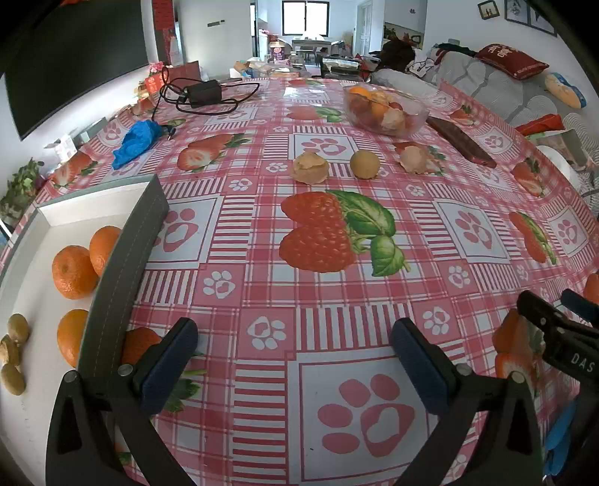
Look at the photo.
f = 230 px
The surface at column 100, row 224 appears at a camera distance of 15.7 cm.
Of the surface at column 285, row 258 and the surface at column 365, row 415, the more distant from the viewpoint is the surface at column 285, row 258.
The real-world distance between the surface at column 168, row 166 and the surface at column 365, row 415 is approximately 27.3 cm.
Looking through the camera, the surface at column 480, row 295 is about 11.8 cm away.
